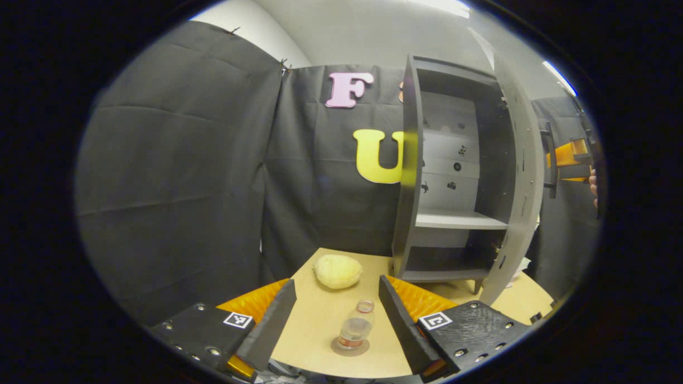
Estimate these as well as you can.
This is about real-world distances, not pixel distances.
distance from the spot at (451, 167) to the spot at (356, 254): 704 mm.
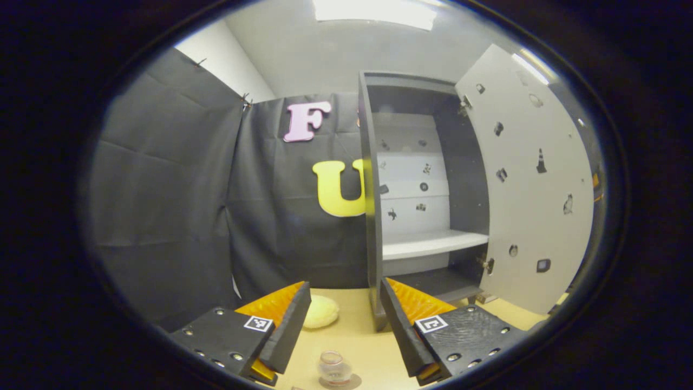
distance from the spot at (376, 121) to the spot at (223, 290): 1241 mm.
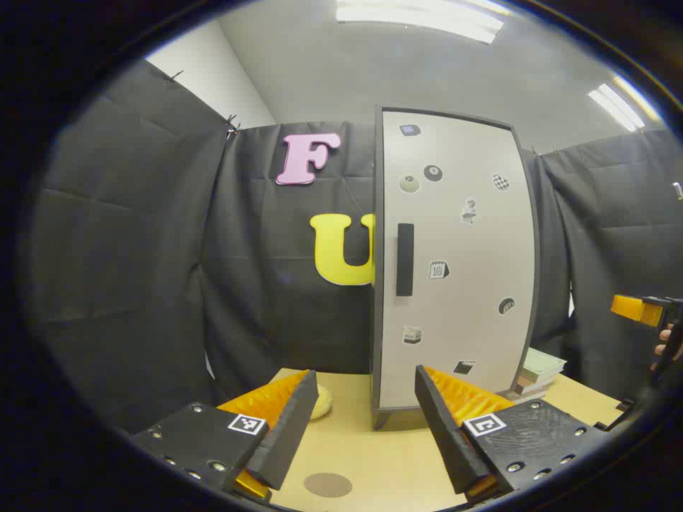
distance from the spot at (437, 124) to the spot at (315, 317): 870 mm.
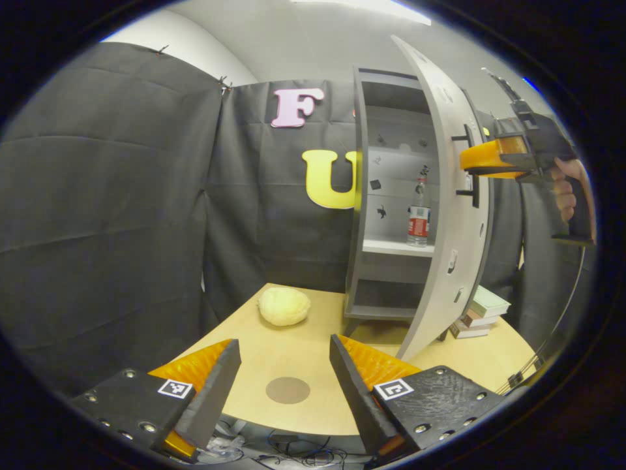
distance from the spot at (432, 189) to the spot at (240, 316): 950 mm.
